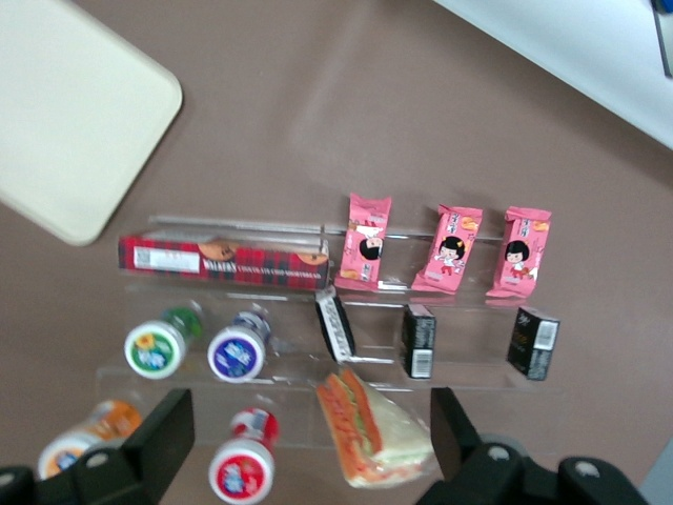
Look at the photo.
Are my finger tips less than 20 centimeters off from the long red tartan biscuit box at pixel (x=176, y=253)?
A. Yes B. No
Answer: B
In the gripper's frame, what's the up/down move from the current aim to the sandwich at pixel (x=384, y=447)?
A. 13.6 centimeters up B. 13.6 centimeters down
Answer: B
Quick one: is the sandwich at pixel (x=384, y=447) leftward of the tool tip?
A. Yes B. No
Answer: B
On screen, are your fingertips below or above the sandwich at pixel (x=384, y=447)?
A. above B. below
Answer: A
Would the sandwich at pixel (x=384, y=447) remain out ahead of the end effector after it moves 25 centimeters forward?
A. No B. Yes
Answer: A
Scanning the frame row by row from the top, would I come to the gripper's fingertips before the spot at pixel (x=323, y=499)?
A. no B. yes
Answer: B
